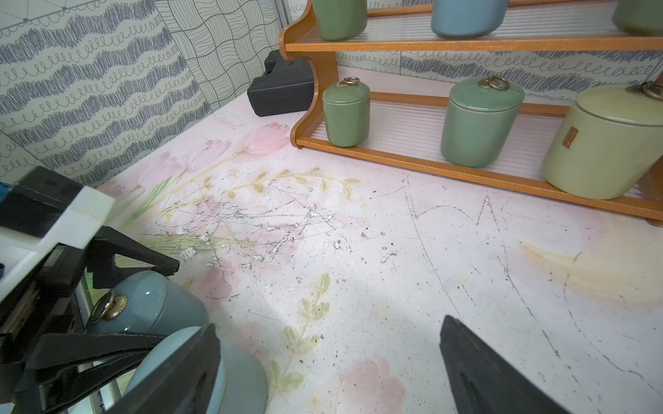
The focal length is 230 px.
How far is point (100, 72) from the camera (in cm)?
47.9
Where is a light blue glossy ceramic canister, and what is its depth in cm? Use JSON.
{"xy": [146, 305], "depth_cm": 21.2}
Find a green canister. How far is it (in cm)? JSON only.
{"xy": [484, 99], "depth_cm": 27.0}
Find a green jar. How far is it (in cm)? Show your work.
Pixel: (342, 16)
Edge pixels: (316, 20), (367, 20)
Size in pixels = 367 − 316 = 51 px
Real size ≈ 7.2 cm
Depth = focal length × real size / size in pixels = 230 × 7.2 / 51 = 32.5 cm
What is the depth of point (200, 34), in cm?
58.5
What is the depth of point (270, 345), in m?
0.25
